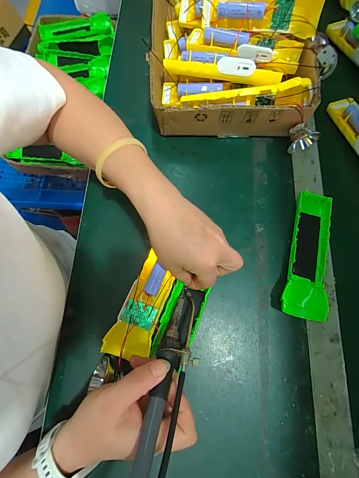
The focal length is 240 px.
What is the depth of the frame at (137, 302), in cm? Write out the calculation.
Opposite edges: (152, 250), (117, 356)
Actual size ≈ 13.3 cm
Apparent size = sqrt((152 - 117)^2 + (356 - 250)^2) = 112 px
Distance = focal length * actual size / apparent size = 240 * 13.3 / 112 = 28.5 cm
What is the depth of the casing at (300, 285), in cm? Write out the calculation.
Opposite edges: (308, 191), (304, 319)
Actual size ≈ 16.5 cm
Apparent size = sqrt((308 - 304)^2 + (319 - 191)^2) = 128 px
Distance = focal length * actual size / apparent size = 240 * 16.5 / 128 = 30.9 cm
